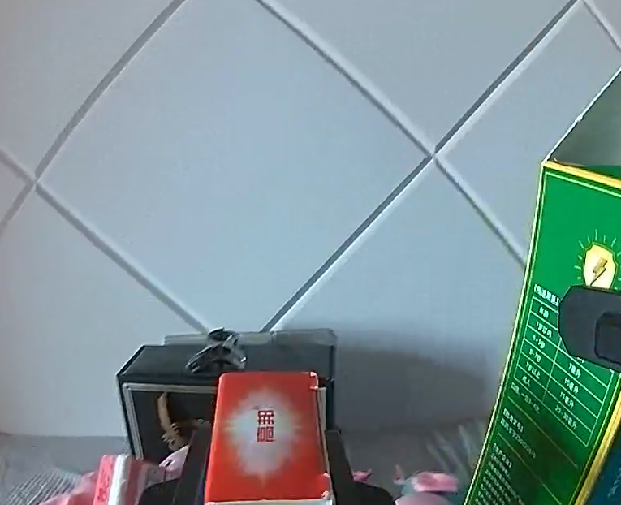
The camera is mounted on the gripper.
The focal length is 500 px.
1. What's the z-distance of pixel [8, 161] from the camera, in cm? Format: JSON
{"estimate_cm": 64.3}
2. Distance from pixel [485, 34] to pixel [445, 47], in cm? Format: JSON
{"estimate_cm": 7.2}
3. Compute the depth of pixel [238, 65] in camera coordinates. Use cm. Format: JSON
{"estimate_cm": 65.2}
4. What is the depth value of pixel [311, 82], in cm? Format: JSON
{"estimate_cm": 66.5}
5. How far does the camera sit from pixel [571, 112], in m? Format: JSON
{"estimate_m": 0.692}
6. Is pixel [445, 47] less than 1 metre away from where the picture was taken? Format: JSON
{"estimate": true}
